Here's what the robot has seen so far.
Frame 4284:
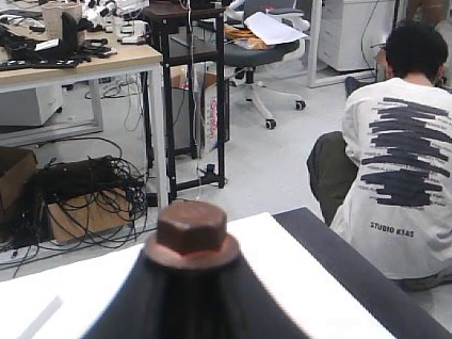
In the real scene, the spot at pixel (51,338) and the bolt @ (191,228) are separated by 0.64 m, point to point.
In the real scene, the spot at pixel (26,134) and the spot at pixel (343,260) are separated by 2.53 m, point to point.
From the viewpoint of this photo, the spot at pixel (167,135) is 2.29 m away.
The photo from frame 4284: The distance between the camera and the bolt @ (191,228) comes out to 0.10 m.
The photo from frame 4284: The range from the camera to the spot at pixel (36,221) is 1.99 m.
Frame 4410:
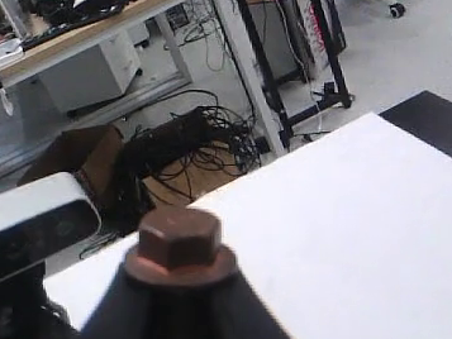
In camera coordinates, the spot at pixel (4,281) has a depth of 0.23 m.
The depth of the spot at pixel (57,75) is 3.08 m.
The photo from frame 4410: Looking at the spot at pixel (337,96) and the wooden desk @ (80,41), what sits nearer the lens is the wooden desk @ (80,41).
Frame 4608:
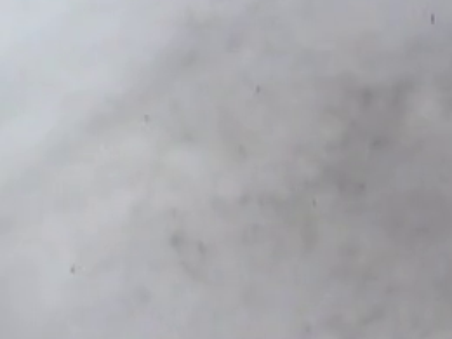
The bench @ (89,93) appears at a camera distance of 0.44 m.
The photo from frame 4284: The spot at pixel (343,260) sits 0.82 m from the camera.
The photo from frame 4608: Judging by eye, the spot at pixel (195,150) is 0.40 m from the camera.
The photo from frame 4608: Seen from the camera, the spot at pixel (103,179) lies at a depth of 0.41 m.
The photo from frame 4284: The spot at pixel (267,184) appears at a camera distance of 2.44 m.
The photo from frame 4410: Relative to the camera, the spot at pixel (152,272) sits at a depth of 0.10 m.
